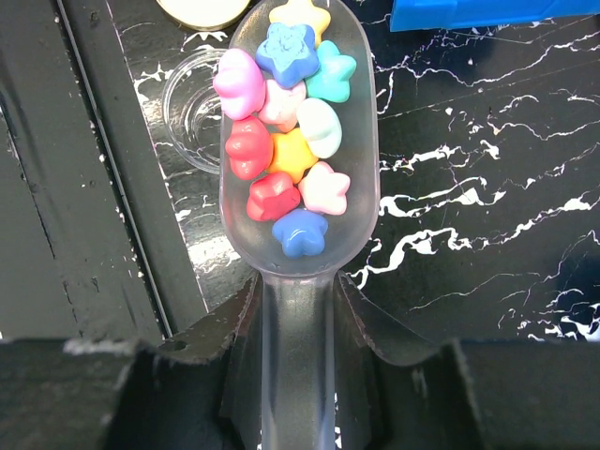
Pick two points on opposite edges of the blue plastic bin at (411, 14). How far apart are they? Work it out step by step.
Actual size ≈ 13.0 cm
Edges: (392, 15), (568, 15)
Apparent size = 568 − 392 = 176 px
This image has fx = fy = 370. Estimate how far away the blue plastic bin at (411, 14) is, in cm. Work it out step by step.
Depth = focal length × actual size / apparent size = 370 × 13.0 / 176 = 27.3 cm
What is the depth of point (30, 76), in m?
0.288
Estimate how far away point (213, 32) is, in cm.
30.4
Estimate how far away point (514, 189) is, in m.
0.340
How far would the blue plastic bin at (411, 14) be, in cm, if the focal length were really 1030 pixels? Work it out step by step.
Depth = focal length × actual size / apparent size = 1030 × 13.0 / 176 = 76.1 cm
